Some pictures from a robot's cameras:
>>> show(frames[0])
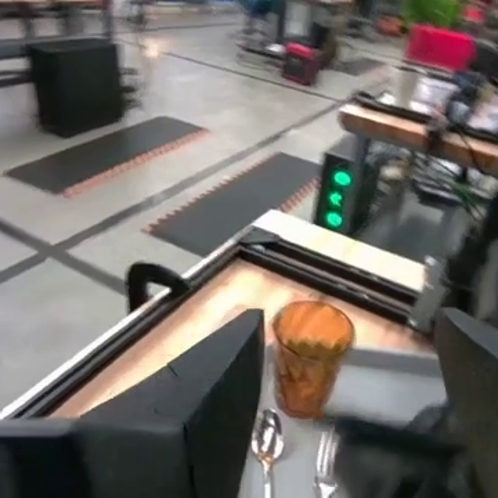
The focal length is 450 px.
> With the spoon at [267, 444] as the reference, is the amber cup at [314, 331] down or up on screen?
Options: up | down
up
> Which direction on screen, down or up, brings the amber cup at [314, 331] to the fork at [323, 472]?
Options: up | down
down
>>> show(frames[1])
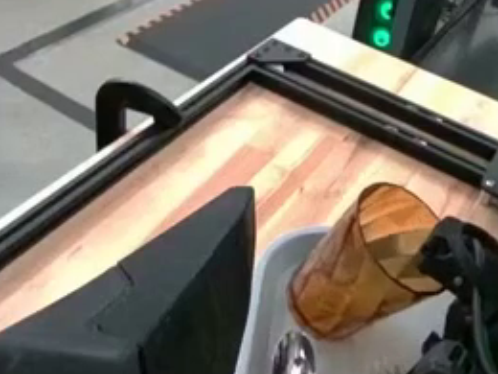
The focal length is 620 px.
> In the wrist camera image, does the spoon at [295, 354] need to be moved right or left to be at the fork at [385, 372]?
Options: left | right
right
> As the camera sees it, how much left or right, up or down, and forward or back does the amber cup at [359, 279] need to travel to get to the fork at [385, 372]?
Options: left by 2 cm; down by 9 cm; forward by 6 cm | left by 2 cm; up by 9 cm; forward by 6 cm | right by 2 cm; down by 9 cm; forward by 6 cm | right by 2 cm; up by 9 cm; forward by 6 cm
right by 2 cm; down by 9 cm; forward by 6 cm
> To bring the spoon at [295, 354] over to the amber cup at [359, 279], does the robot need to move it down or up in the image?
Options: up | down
up
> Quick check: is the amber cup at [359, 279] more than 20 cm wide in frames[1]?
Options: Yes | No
No
